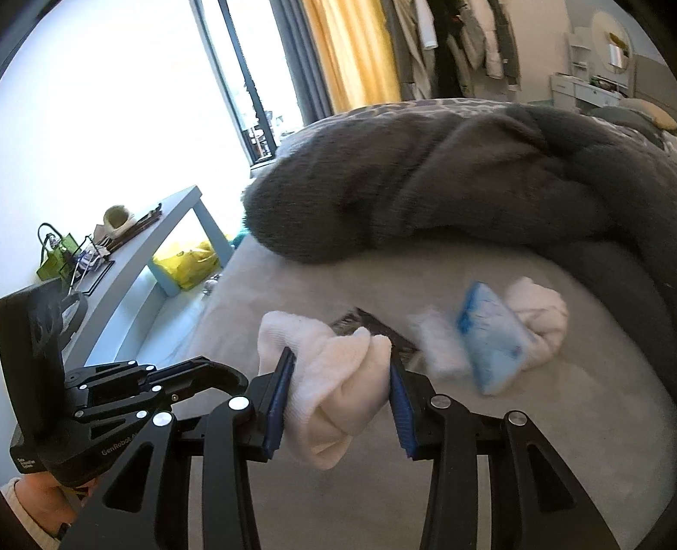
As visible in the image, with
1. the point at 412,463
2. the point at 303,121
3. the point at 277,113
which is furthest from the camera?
the point at 277,113

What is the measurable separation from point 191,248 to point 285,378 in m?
1.243

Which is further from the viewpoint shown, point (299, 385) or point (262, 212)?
point (262, 212)

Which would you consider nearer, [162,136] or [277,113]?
[162,136]

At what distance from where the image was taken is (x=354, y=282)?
0.278m

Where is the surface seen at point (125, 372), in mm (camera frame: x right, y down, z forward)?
(-163, 72, 143)

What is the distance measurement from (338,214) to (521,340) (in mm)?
195

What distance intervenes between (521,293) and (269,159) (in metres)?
2.363

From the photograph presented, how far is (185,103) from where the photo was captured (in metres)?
1.318

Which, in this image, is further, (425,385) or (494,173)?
(494,173)

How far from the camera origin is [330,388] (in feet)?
0.282

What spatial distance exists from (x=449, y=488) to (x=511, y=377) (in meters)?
0.138

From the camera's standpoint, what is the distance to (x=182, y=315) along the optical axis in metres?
1.013

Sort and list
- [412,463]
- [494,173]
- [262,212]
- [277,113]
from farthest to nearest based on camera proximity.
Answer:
[277,113] → [262,212] → [494,173] → [412,463]

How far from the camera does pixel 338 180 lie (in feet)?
0.758

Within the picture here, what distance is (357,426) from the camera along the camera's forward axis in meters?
0.093

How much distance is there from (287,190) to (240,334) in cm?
14.8

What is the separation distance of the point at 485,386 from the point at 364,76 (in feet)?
5.808

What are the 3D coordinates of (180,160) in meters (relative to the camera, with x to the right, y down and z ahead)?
(-0.994, -0.729, 1.343)

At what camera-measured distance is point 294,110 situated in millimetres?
1905

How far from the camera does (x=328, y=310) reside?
0.252 meters

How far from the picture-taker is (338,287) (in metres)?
0.275

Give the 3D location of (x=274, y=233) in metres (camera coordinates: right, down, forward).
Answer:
(-0.066, -0.043, 0.267)
